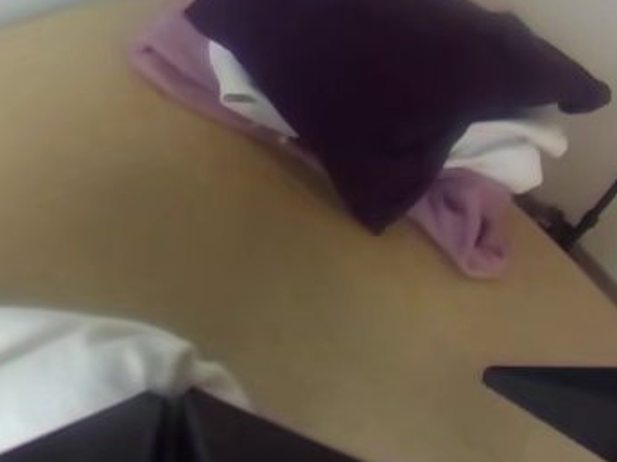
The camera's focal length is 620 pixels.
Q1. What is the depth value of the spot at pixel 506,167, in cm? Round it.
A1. 44 centimeters

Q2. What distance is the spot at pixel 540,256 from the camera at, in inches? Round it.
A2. 18 inches

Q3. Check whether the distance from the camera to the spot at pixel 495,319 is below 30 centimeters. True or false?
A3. false

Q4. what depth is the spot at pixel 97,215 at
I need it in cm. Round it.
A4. 35 centimeters

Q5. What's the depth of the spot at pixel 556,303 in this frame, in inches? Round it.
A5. 17 inches

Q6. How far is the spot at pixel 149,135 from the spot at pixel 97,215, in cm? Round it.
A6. 8 centimeters

